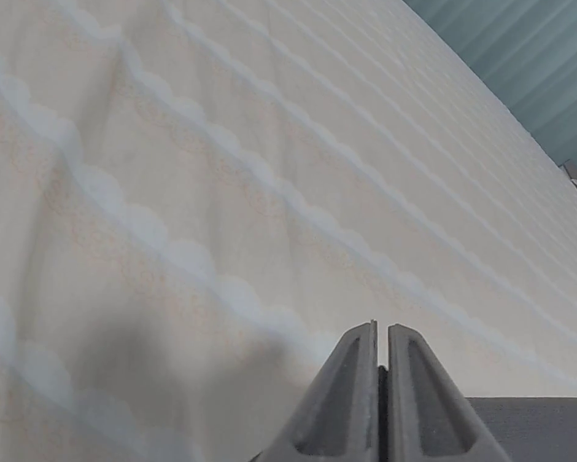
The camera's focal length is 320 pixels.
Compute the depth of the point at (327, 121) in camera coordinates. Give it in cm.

27.9 centimetres

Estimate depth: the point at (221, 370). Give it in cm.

14.7 centimetres

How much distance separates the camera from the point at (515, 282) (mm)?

324 millimetres

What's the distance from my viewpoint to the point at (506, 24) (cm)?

92.6 centimetres

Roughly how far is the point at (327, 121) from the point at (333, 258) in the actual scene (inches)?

5.4 inches

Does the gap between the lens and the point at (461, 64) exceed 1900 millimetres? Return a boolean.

false

